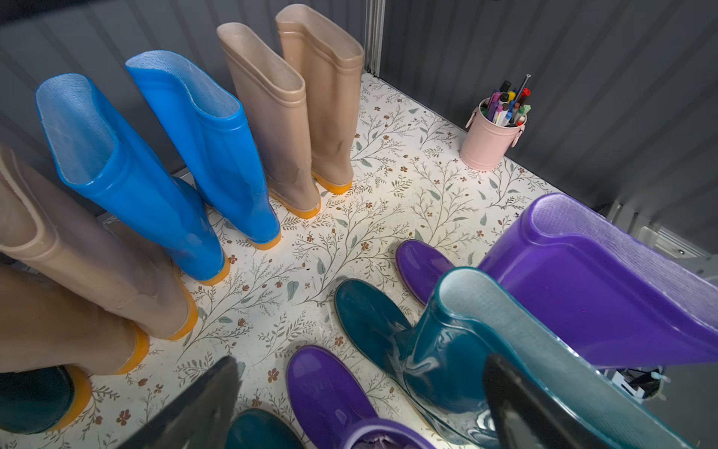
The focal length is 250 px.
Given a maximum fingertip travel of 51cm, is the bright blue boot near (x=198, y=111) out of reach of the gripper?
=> No
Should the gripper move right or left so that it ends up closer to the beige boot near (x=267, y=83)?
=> Left
